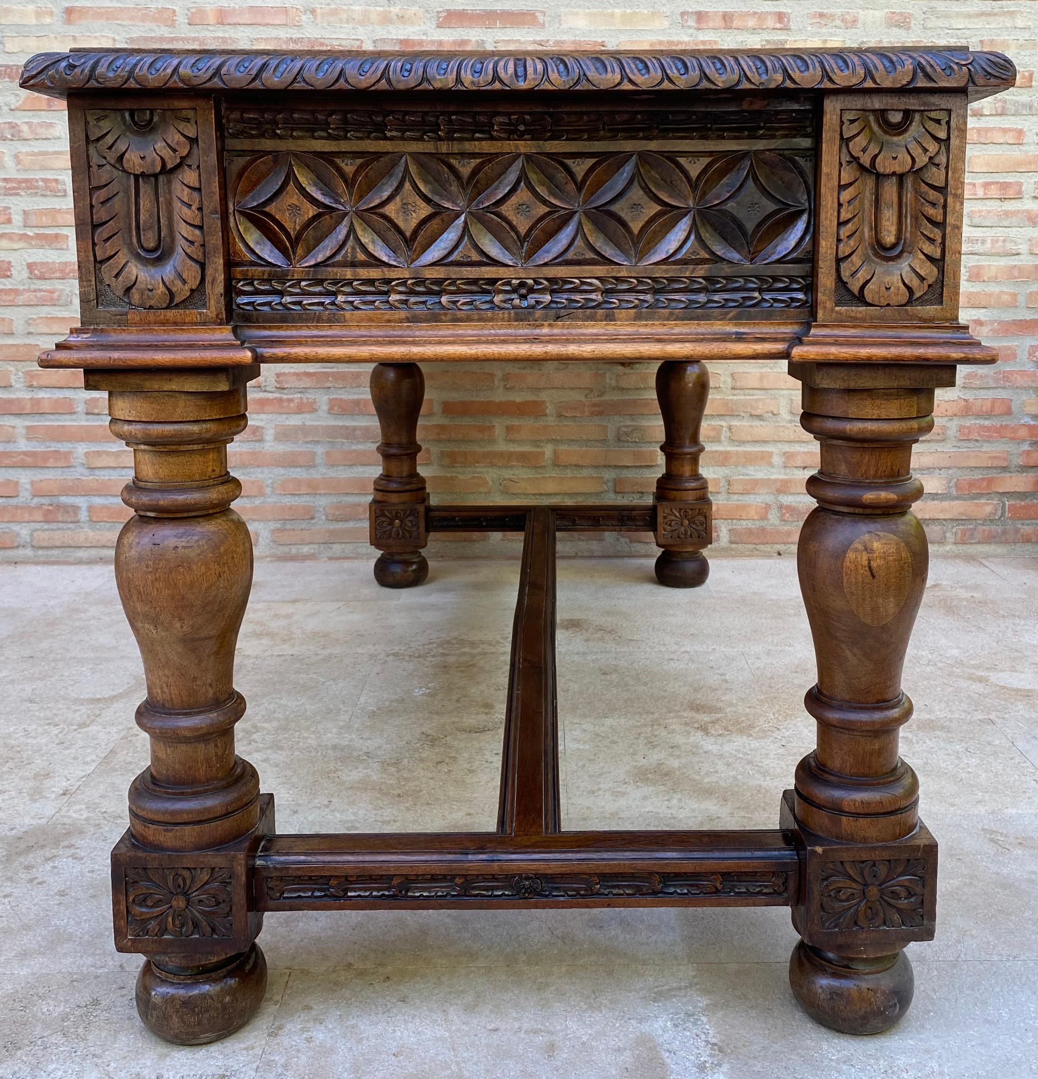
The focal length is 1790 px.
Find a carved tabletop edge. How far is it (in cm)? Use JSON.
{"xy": [519, 69], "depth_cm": 144.8}
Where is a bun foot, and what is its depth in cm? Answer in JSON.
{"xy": [201, 997], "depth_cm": 156.6}
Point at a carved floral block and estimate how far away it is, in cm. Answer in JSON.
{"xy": [146, 206], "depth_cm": 148.4}
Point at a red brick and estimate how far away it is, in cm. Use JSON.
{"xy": [244, 16], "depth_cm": 317.0}
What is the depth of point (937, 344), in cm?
148.8
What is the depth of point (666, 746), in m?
2.21
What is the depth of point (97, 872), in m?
1.87
